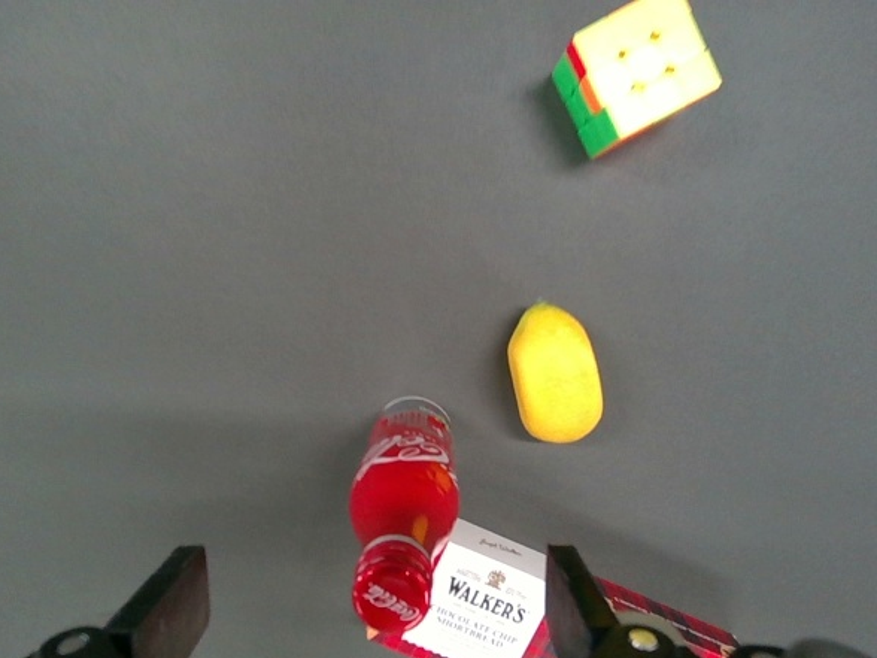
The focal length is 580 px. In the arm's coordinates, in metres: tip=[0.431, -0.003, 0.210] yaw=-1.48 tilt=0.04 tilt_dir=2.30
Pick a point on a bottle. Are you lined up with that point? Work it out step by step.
Bottle: at (404, 493)
Spot straight below the gripper: (404, 389)
Error right in the image ≈ 0.005 m
Error up in the image ≈ -0.018 m
Image right, in the arm's axes = (cos(yaw), sin(yaw)) = (cos(-1.48), sin(-1.48)) = (0.091, -0.996)
Image up, in the arm's axes = (-sin(yaw), cos(yaw)) = (0.996, 0.091)
Move = error right · image right + error up · image up = 0.005 · (0.091, -0.996) + (-0.018) · (0.996, 0.091) = (-0.017, -0.007) m
Goal = tip + move = (0.431, -0.003) + (-0.017, -0.007) = (0.414, -0.010) m
Distance to move = √((-0.017)² + (-0.007)²) = 0.018 m
Lined up (within 0.02 m)? 0.018 < 0.02, so yes
